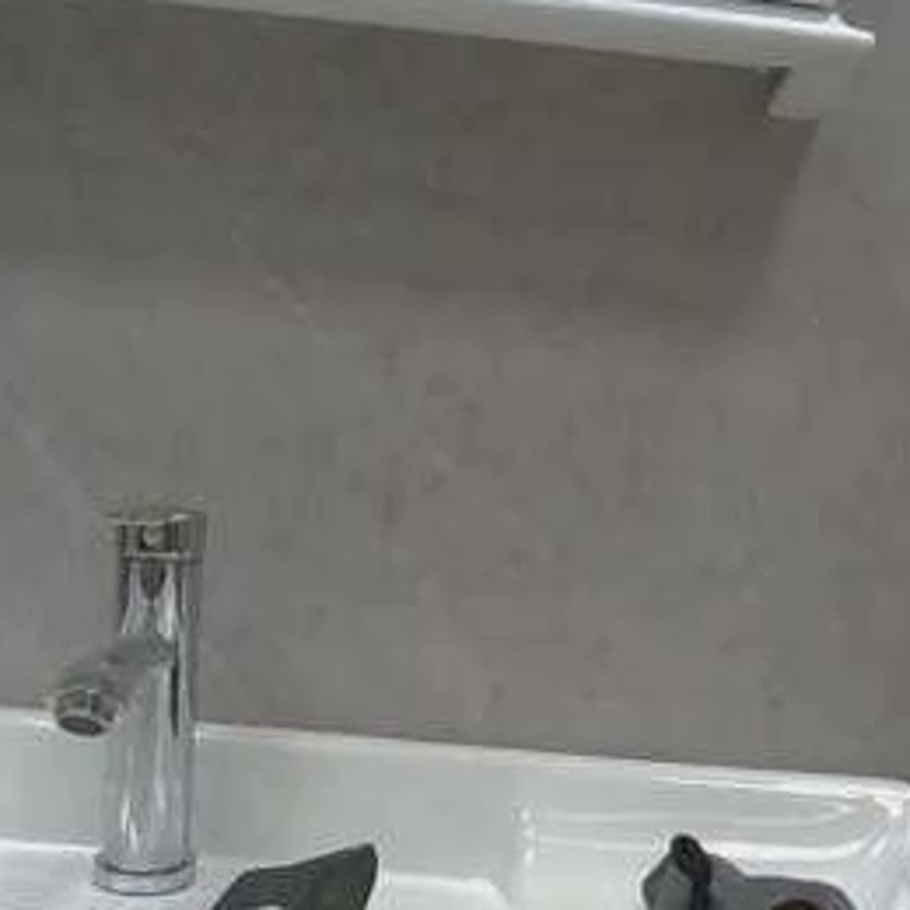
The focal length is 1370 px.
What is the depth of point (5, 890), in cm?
66.3
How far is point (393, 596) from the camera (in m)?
0.76
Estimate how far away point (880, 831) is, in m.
0.75
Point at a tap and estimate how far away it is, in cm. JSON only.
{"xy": [134, 691], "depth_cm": 61.2}
